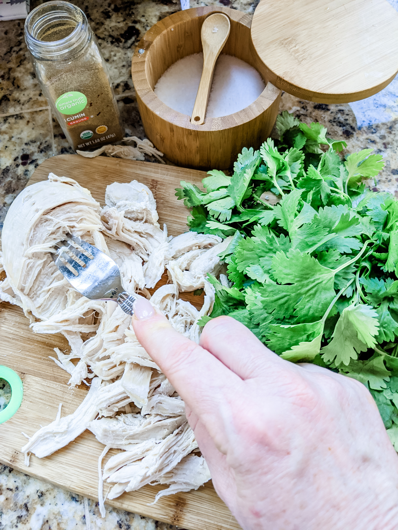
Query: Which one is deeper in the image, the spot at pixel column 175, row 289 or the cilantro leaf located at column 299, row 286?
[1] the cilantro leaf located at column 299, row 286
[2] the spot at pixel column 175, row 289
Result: 2
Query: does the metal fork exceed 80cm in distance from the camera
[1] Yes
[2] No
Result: 2
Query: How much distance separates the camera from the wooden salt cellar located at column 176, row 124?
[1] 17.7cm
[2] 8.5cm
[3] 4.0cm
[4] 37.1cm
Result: 4
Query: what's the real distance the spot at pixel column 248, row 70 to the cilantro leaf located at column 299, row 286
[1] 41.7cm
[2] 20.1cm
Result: 2
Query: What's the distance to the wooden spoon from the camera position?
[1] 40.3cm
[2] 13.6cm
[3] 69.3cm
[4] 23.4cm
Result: 1
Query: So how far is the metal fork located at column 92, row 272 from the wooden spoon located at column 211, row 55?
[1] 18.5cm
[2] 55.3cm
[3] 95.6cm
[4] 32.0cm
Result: 1
